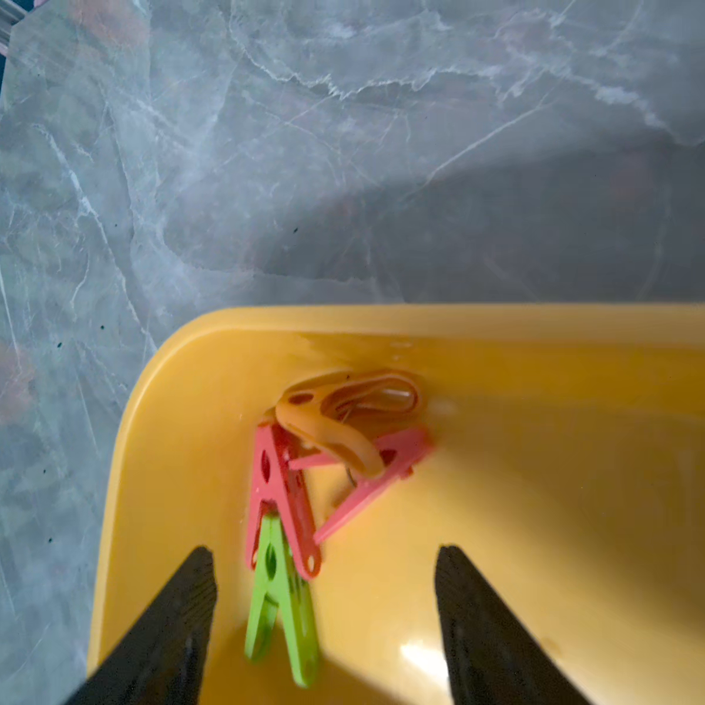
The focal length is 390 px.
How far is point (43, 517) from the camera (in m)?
0.275
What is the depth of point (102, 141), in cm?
28.3
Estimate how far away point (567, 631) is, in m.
0.112
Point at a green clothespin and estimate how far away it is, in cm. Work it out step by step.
Location: (279, 574)
Endpoints: (252, 595), (312, 601)
Span in pixels = sqrt((312 - 252)**2 + (601 - 595)**2) = 60 px
True span ~ 2.3 cm
Depth = focal length * true span / span in pixels = 390 * 2.3 / 60 = 14.9 cm
